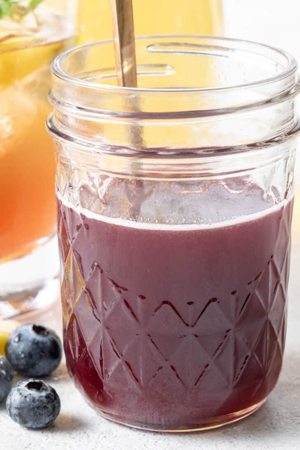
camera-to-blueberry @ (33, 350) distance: 349 mm.
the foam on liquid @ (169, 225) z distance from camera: 301 mm.
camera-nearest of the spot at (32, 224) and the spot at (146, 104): The spot at (146, 104).
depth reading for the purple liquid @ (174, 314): 309 mm.
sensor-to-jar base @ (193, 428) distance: 319 mm.
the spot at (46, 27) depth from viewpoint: 381 mm.
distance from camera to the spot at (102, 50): 345 mm.
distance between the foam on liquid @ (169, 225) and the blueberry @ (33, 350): 73 mm.
